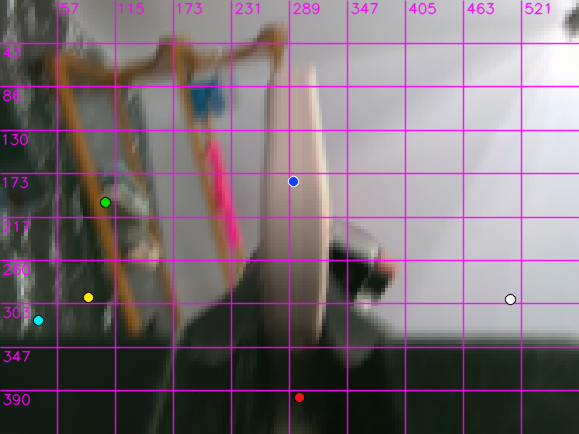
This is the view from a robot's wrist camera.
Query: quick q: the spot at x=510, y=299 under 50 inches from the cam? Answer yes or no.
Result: yes
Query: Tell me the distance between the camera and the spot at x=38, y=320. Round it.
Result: 15 inches.
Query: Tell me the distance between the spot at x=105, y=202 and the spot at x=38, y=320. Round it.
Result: Looks like 7 inches.
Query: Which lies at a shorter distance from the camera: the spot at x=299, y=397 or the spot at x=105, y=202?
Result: The nearer one is the spot at x=299, y=397.
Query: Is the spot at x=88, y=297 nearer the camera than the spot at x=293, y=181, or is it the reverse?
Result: The spot at x=293, y=181 is the nearer one.
